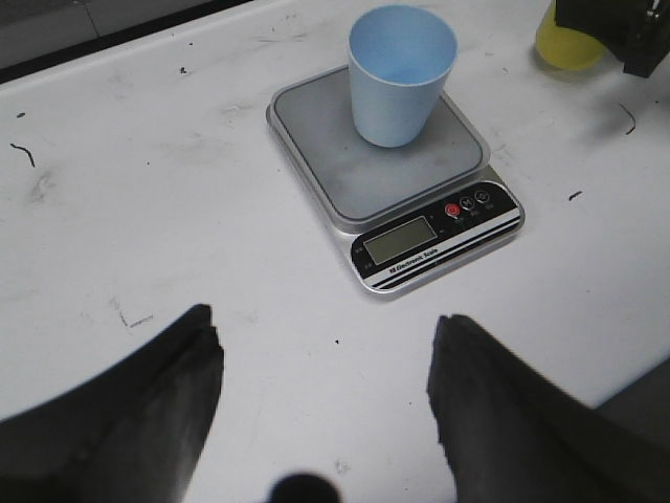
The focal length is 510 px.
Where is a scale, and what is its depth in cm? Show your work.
Location: (412, 210)
Edge pixels: (320, 207), (469, 123)
Size in the image = sqrt((469 - 320)^2 + (207 - 123)^2) = 171 px
Physical size: about 14.5 cm
Depth = focal length * physical size / size in the image = 510 * 14.5 / 171 = 43.2 cm
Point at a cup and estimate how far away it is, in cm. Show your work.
Location: (403, 47)
Edge pixels: (350, 76), (446, 76)
Size in the image = 446 - 350 = 96 px
Physical size: about 6.6 cm
Depth = focal length * physical size / size in the image = 510 * 6.6 / 96 = 35.1 cm
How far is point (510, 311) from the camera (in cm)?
39.0
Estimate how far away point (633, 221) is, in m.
0.432
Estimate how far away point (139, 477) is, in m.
0.079
